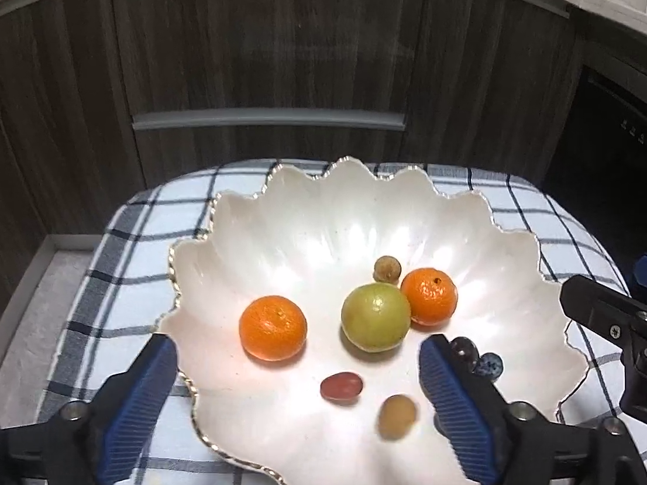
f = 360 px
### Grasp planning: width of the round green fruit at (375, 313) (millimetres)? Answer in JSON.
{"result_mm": 45}

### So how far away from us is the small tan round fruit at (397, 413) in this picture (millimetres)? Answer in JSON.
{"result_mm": 195}

